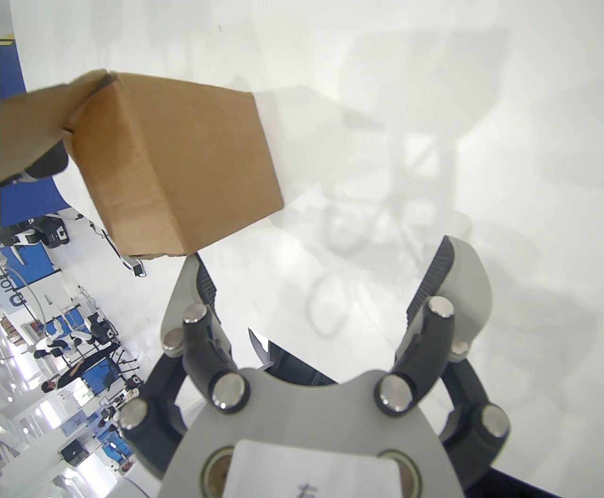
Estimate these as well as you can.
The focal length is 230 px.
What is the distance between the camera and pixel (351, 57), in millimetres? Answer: 112 millimetres
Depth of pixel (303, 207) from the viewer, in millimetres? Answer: 161 millimetres
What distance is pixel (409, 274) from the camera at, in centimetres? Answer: 14.3 centimetres
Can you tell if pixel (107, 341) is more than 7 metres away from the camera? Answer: No
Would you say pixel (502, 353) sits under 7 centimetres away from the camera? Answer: No
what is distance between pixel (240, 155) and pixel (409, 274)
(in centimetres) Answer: 12.7 centimetres
